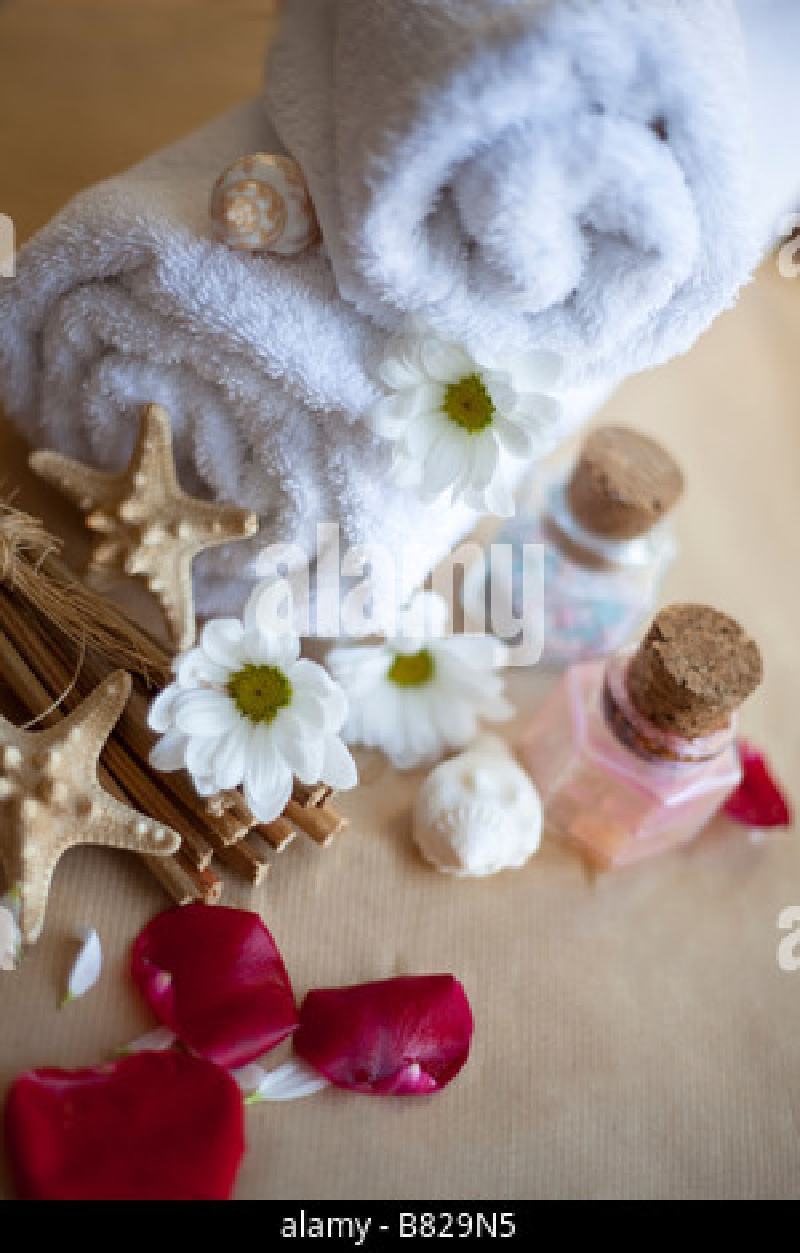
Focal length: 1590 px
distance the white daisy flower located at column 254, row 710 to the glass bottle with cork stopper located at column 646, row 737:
9.7 centimetres
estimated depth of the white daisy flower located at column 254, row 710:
34.6 centimetres
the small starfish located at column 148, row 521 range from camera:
35.8 centimetres
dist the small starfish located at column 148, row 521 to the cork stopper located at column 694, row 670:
12.9 centimetres
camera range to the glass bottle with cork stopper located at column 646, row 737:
38.0 centimetres
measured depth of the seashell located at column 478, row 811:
38.0 centimetres
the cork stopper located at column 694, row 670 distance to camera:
36.5 centimetres
